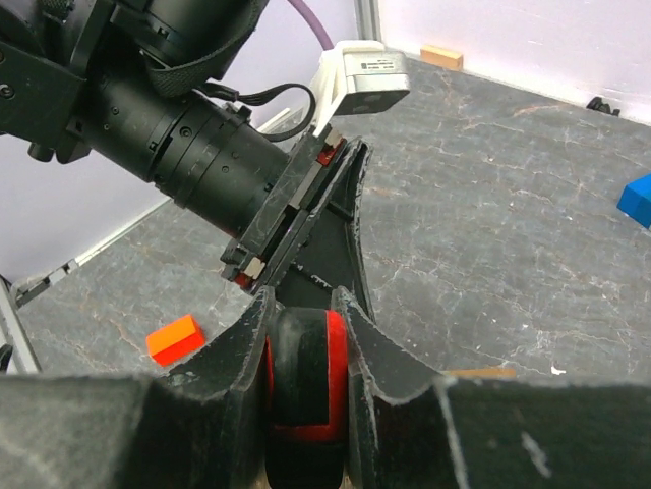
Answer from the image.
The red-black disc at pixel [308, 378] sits nine centimetres from the camera.
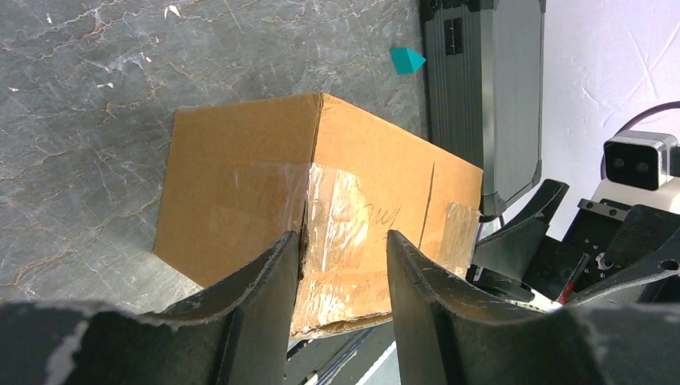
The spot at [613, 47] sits fifty-seven centimetres from the camera.
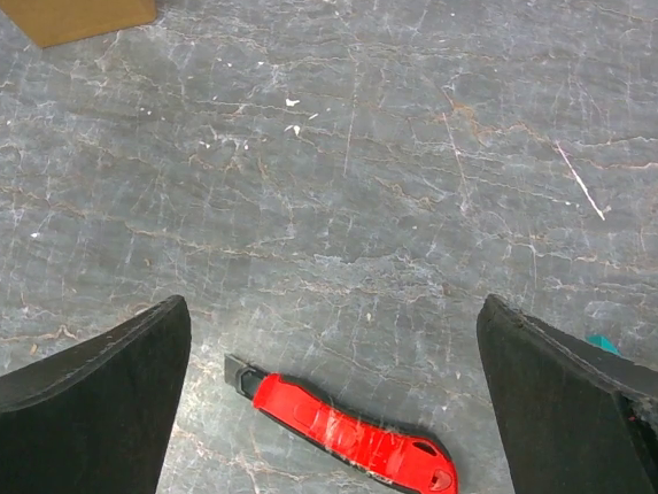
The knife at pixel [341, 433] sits thirty-two centimetres from the camera.
